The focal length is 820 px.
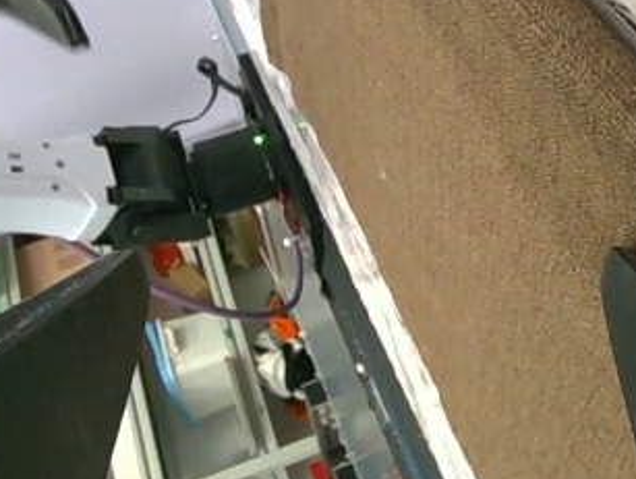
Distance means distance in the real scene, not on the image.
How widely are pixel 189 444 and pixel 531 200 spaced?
2.50m

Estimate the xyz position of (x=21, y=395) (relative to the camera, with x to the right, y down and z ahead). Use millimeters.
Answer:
(-37, 19, 109)

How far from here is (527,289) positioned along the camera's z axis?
0.20 m

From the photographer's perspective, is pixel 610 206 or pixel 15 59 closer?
pixel 610 206

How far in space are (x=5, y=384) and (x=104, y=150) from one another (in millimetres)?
516

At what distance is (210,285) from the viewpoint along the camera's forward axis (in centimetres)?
275.5

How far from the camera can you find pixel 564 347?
0.19 meters

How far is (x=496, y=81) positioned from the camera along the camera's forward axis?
0.567ft

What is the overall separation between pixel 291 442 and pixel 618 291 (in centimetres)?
237.3

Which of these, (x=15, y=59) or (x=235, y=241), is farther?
(x=235, y=241)

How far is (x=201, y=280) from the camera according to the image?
2810mm

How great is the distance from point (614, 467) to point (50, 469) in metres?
0.13

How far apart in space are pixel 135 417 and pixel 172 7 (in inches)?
70.58

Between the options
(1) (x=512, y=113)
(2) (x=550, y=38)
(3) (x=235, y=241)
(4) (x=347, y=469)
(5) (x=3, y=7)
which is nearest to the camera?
(2) (x=550, y=38)

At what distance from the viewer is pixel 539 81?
0.15m

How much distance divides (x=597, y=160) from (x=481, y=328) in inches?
4.86

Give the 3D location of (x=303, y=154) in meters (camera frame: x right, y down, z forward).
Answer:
(-0.009, -0.059, 0.558)

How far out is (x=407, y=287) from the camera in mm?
349

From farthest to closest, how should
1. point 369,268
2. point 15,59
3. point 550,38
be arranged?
point 15,59
point 369,268
point 550,38

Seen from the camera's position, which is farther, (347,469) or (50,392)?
(347,469)

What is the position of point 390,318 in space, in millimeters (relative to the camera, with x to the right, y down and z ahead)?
(38, 40, 429)

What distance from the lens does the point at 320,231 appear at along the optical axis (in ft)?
1.95

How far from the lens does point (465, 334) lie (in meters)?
0.28
